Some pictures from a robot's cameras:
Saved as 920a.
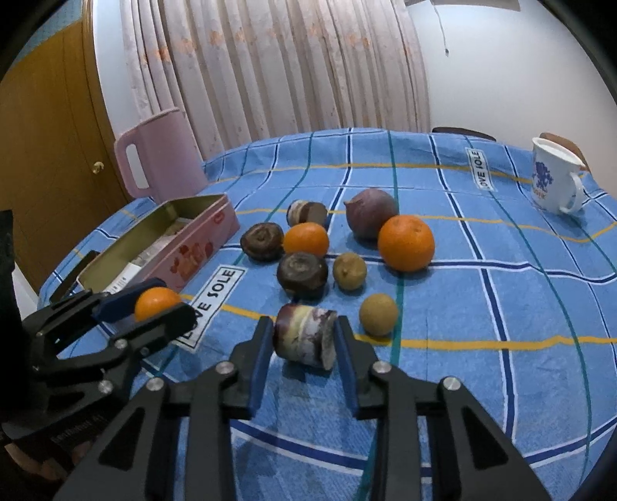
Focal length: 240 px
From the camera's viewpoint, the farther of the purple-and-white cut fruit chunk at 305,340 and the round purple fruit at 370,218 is the round purple fruit.
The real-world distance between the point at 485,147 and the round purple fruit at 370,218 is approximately thirty-two centimetres.
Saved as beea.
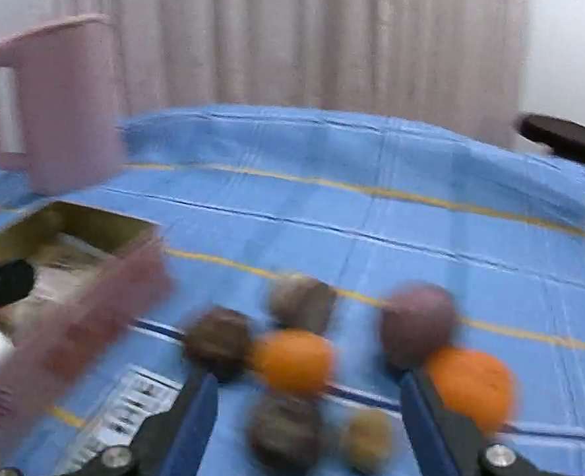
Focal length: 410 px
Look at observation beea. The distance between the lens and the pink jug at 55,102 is forty centimetres.
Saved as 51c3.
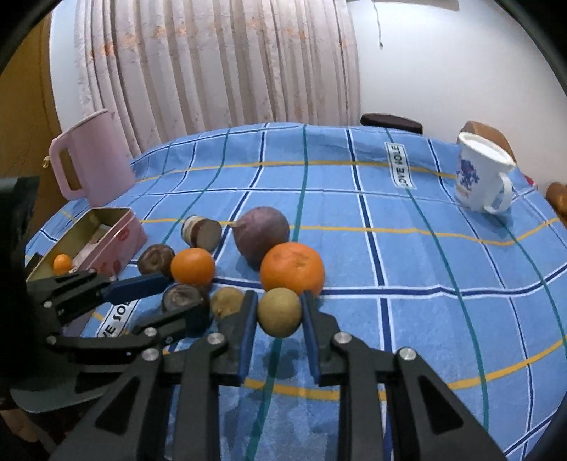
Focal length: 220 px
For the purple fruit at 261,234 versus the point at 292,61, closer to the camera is the purple fruit at 261,234.
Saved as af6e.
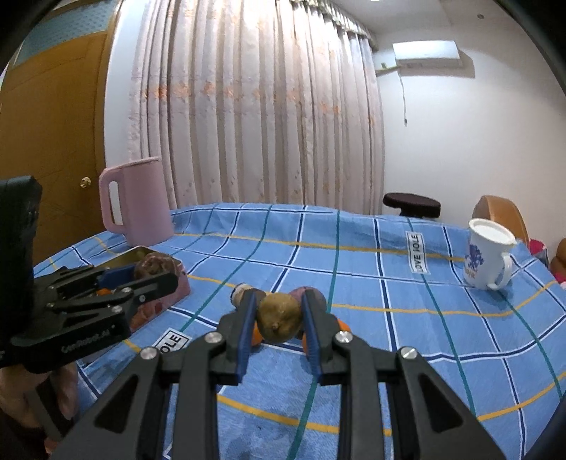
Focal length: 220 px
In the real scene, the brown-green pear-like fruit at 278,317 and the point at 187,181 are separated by one hundred thirteen centimetres, point to point.
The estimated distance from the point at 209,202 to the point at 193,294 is ninety-nine centimetres.
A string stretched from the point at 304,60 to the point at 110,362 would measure one hundred eighty-nine centimetres.
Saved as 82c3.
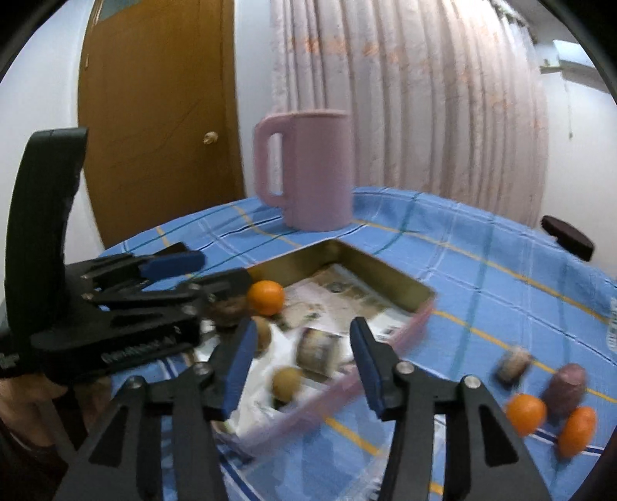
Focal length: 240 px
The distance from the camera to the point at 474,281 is twenty-five centimetres.
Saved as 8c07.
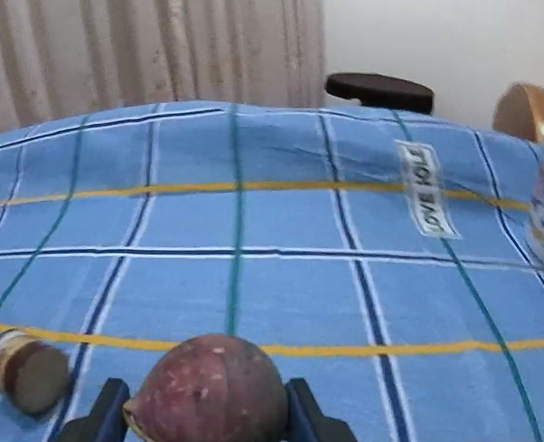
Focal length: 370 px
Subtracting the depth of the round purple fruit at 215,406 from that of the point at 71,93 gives ninety-eight centimetres.
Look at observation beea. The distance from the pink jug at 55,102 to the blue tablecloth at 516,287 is fifty centimetres.
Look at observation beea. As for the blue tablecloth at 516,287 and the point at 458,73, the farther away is the point at 458,73.
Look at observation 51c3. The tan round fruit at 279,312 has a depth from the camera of ten centimetres.
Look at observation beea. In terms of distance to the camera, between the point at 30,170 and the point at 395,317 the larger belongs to the point at 30,170.
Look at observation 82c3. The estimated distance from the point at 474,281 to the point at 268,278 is twenty-seven centimetres.
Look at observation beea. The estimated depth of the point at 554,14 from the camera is one hundred seventy-eight centimetres.
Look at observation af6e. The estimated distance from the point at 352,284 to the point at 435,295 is thirteen centimetres.
